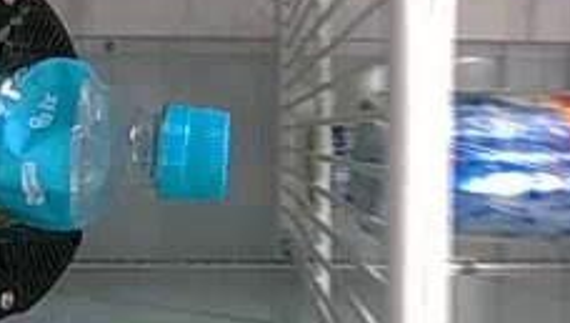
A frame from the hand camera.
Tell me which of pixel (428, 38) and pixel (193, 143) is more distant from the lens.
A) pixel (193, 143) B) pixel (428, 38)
A
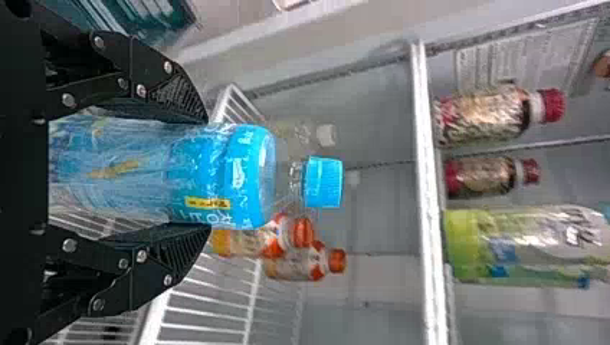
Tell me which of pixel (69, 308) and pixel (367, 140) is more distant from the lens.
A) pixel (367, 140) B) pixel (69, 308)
A
